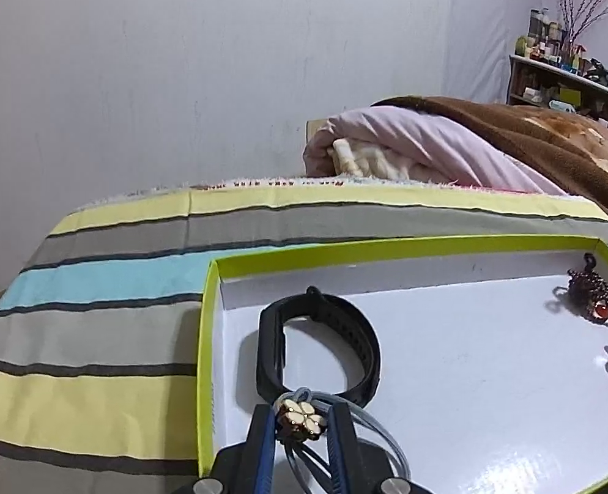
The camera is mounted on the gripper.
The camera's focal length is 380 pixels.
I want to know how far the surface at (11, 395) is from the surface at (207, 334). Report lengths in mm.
approximately 121 millimeters

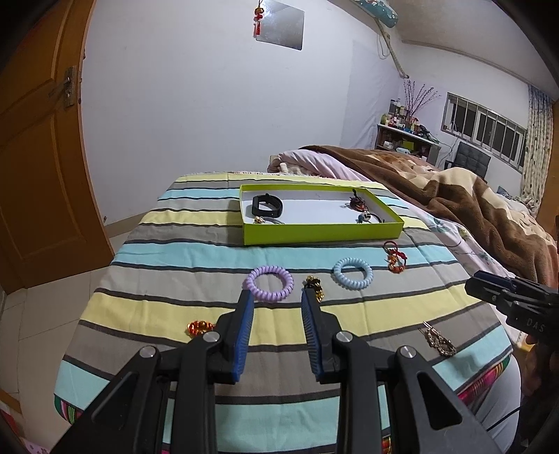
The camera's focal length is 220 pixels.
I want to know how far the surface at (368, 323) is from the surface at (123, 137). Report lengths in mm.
approximately 1332 millimeters

